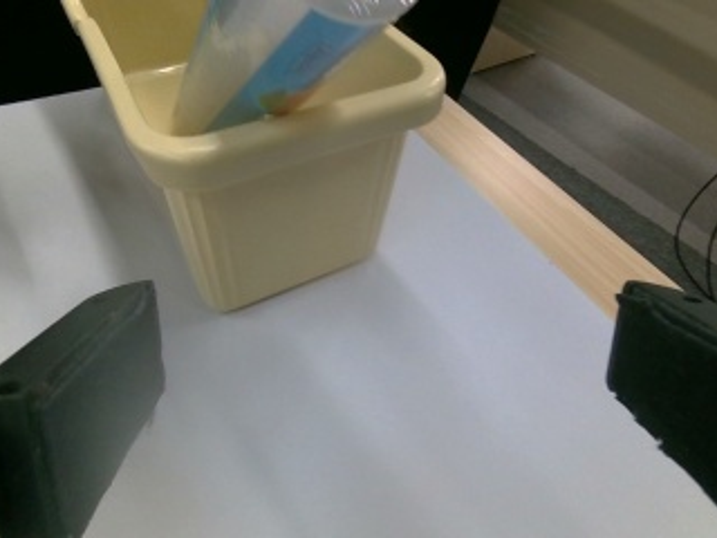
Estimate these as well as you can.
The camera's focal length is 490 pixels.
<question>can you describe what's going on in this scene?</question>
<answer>a pale yellow plastic bin sits on a white surface with a clear container with a blue label leaning inside it. two dark gripper fingers show at the left and right edges, and a light wooden edge runs along the right side of the surface.</answer>
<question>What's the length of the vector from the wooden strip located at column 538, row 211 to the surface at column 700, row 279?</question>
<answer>1.11m</answer>
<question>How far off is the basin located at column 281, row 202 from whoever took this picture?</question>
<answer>0.27m</answer>
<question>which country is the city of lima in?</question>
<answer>peru</answer>
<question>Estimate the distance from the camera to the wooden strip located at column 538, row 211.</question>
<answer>0.47m</answer>
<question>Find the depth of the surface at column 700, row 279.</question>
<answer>1.30m</answer>
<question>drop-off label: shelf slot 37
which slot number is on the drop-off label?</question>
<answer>the drop-off label says slot 37.</answer>
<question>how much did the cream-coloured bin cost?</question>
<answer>can't tell from a photo</answer>
